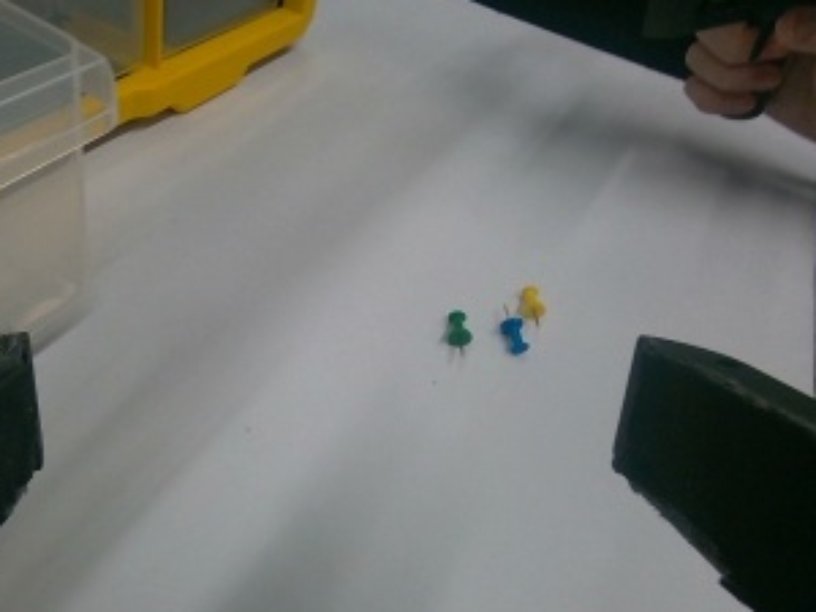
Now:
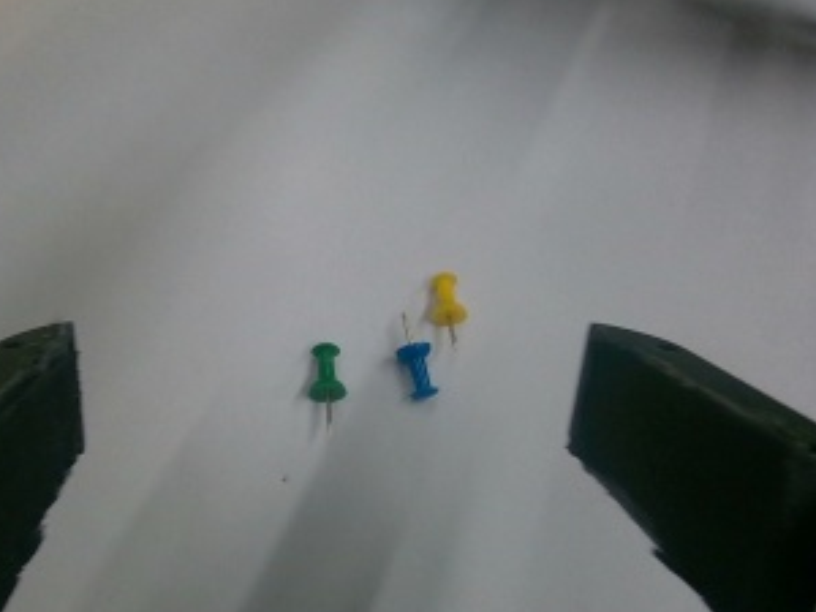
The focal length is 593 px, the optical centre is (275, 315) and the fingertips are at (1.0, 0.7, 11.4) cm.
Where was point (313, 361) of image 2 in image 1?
[449, 321]
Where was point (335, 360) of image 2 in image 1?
[464, 322]
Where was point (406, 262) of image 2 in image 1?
[505, 276]
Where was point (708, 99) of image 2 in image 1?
[708, 212]
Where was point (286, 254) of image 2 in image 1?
[429, 263]
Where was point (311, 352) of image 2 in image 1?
[448, 316]
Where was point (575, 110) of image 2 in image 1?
[613, 206]
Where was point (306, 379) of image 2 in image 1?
[445, 331]
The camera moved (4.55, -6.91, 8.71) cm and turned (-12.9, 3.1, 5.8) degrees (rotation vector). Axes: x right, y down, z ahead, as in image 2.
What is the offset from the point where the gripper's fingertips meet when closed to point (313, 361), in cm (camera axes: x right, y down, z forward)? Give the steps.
Match in image 1: (449, 321)
Lens distortion: small
With the camera's turn undone = (449, 321) rotated by (12.9, -3.1, -5.8) degrees = (412, 170)
Disparity in y = 170 - 361 = -191 px
Pixels from centre = 170 - 315 = -145 px
Depth = (focal length * move down - pixels from centre * move ahead) / disparity = (593 * (-6.91) - (-145) * 8.71) / (-191) = (-4097.63 - (-1262.95)) / (-191) = -2834.68 / (-191) = 14.8 cm
Right of the camera = (x - centre x) * depth / focal length = (313 - 275) * 14.8 / 593 = 0.9 cm
Down from the camera = (y - centre y) * depth / focal length = (361 - 315) * 14.8 / 593 = 1.1 cm
From the fingertips = (right, down, depth) - fingertips = (0.9, 1.1, 14.8) - (1.0, 0.7, 11.4) = (-0.1, 0.4, 3.4) cm
Between the fingers? no
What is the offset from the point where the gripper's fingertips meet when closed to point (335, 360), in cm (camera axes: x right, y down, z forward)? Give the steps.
Match in image 1: (464, 322)
Lens distortion: small
With the camera's turn undone = (464, 322) rotated by (12.9, -3.1, -5.8) degrees = (427, 170)
Disparity in y = 170 - 360 = -190 px
Pixels from centre = 170 - 315 = -145 px
Depth = (focal length * move down - pixels from centre * move ahead) / disparity = (593 * (-6.91) - (-145) * 8.71) / (-190) = (-4097.63 - (-1262.95)) / (-190) = -2834.68 / (-190) = 14.9 cm
Right of the camera = (x - centre x) * depth / focal length = (335 - 275) * 14.9 / 593 = 1.5 cm
Down from the camera = (y - centre y) * depth / focal length = (360 - 315) * 14.9 / 593 = 1.1 cm
From the fingertips = (right, down, depth) - fingertips = (1.5, 1.1, 14.9) - (1.0, 0.7, 11.4) = (0.5, 0.4, 3.5) cm
Between the fingers? no
